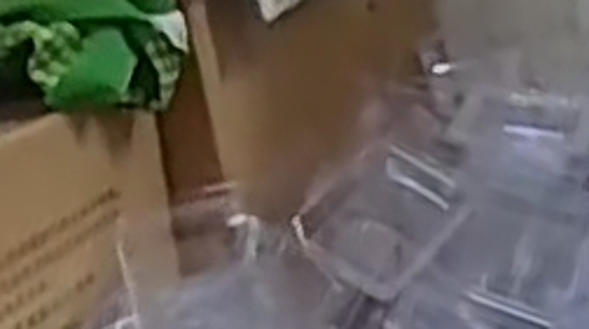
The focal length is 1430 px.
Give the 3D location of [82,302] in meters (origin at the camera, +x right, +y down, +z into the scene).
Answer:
(-0.108, 0.071, 0.749)

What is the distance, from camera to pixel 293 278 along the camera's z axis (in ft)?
2.435

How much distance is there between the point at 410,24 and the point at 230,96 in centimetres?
25.5

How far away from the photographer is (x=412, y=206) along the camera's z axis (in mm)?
770

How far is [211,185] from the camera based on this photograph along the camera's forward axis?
0.834 metres

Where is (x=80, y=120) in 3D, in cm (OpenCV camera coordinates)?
(-11.2, -2.3, 76.7)

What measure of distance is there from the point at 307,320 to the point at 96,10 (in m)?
0.194

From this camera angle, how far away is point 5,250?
0.691 meters

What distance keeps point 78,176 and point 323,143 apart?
20.0 centimetres

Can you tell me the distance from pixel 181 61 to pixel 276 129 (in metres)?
0.117

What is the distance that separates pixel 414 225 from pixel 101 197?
0.168 meters

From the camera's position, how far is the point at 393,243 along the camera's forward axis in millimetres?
763

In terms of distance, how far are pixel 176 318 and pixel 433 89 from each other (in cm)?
27.6

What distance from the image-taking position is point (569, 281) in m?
0.752

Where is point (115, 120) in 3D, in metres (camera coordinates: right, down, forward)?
(-0.098, -0.024, 0.798)

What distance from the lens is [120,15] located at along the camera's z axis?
75.4 centimetres

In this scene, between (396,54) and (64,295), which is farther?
(396,54)

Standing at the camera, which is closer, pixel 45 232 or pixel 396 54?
pixel 45 232

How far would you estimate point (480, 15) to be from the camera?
1.098 metres

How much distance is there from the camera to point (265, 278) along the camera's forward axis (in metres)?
0.744
